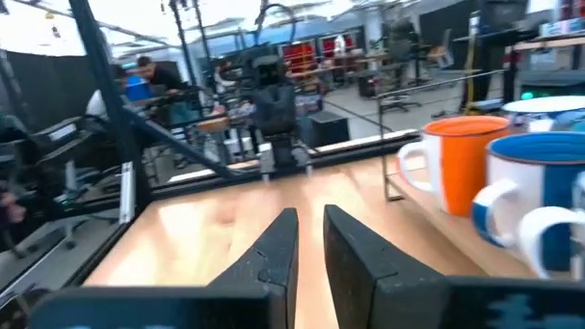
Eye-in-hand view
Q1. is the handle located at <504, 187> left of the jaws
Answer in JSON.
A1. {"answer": false}

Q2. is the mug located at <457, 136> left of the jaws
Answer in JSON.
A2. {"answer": false}

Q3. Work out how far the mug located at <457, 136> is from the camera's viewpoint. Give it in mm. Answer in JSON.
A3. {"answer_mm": 335}

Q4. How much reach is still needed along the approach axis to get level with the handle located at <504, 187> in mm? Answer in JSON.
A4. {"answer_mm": 137}

